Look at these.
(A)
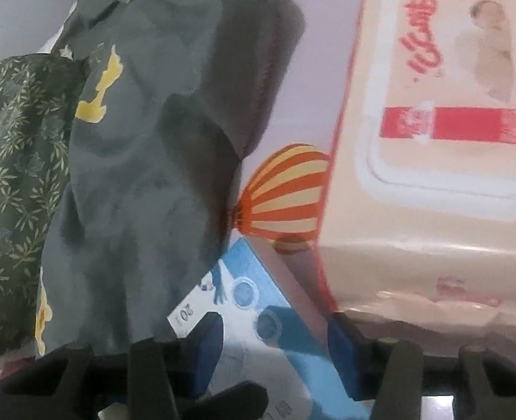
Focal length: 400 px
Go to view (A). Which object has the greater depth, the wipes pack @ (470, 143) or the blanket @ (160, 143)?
the blanket
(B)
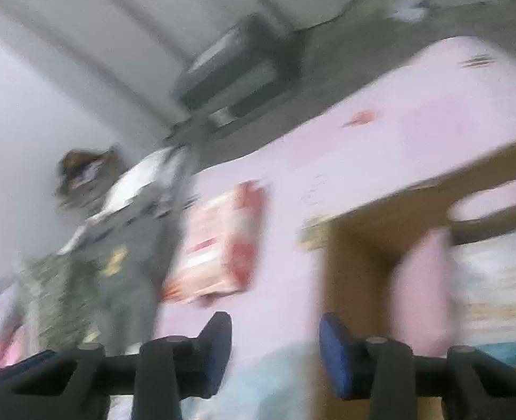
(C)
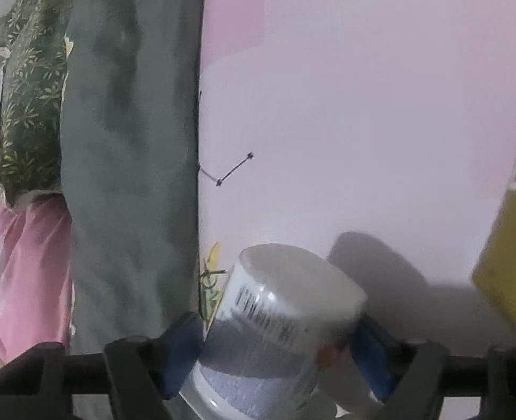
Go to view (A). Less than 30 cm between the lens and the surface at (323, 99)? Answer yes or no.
yes
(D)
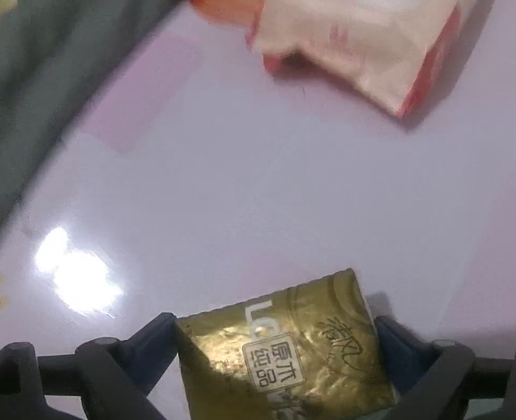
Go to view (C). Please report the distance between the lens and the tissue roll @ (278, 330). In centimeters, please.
about 10.8 cm
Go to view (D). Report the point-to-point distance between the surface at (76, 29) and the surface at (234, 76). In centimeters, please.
about 12.9 cm
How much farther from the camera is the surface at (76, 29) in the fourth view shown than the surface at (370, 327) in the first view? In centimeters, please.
11.0 cm
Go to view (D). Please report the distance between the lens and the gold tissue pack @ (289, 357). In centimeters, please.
about 11.3 cm
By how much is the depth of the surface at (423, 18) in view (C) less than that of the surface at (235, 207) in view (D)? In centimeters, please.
8.7 cm
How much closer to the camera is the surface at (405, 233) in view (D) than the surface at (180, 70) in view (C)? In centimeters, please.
5.3 cm
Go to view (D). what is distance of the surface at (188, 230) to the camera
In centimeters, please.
about 22.4 cm
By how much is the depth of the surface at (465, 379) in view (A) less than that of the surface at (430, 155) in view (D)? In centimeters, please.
14.5 cm
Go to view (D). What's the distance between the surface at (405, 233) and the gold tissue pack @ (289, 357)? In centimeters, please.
about 11.6 cm
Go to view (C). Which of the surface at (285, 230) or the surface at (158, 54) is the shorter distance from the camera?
the surface at (285, 230)
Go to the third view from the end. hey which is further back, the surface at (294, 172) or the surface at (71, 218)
the surface at (71, 218)
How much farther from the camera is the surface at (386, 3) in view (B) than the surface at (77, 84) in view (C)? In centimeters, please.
150.8 cm
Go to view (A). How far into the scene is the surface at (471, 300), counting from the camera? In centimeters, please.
about 11.8 cm
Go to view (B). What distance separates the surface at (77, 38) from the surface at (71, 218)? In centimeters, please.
about 141.6 cm
